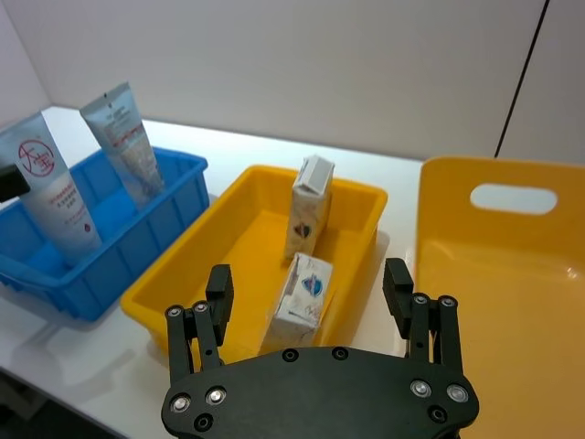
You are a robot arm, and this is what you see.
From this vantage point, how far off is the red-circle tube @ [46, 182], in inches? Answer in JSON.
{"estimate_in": 14.0}
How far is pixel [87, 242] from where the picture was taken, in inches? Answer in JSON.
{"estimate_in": 16.4}
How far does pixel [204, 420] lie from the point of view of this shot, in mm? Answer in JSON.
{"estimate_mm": 103}
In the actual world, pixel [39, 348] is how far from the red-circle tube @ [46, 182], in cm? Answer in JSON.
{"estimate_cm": 16.5}
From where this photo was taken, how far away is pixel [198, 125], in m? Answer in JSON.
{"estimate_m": 0.684}
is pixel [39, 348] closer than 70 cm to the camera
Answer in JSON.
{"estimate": true}
